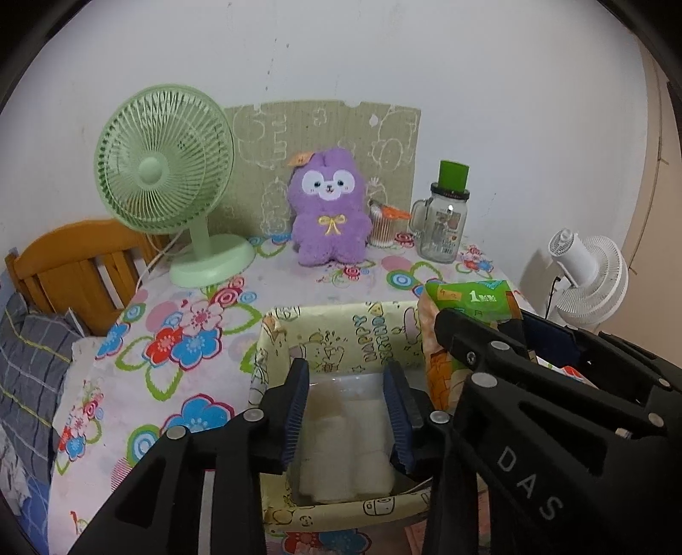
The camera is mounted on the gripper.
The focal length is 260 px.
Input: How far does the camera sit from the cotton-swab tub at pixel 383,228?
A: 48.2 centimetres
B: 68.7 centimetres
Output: A: 48.2 centimetres
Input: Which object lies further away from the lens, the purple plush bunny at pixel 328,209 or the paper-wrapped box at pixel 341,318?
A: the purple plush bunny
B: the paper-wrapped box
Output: A: the purple plush bunny
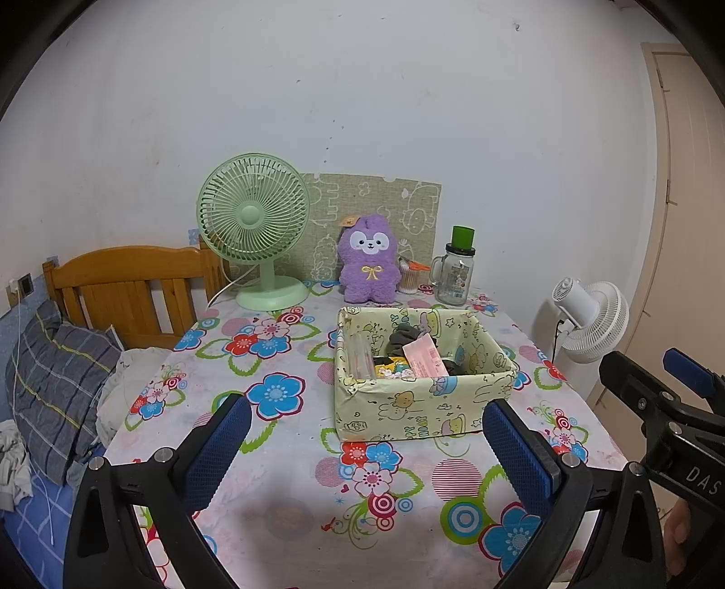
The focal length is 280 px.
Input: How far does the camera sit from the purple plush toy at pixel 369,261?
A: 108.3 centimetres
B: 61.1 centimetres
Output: B: 61.1 centimetres
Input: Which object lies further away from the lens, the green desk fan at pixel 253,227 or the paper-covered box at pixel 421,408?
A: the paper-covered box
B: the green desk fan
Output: B: the green desk fan
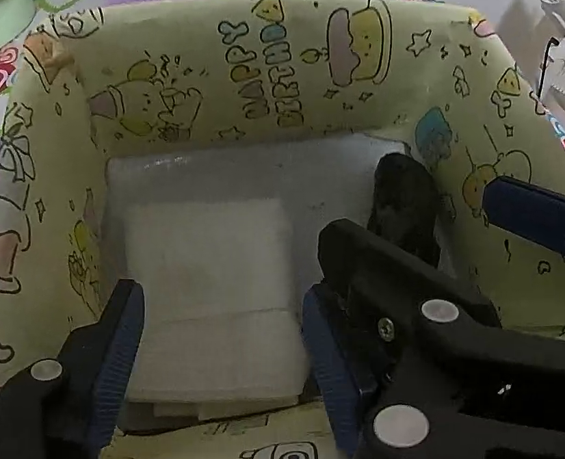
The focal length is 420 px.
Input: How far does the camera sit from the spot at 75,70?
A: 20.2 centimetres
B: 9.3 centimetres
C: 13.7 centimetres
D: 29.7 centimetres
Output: C: 13.7 centimetres
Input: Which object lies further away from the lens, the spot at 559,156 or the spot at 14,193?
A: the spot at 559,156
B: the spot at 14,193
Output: A: the spot at 559,156
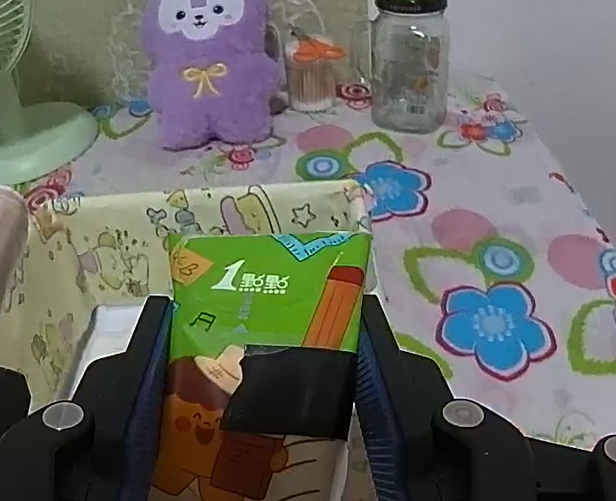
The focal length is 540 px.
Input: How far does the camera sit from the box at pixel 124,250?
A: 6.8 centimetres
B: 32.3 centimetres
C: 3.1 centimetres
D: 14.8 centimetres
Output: B: 32.3 centimetres
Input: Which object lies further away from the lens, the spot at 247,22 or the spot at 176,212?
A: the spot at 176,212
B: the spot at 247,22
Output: B: the spot at 247,22
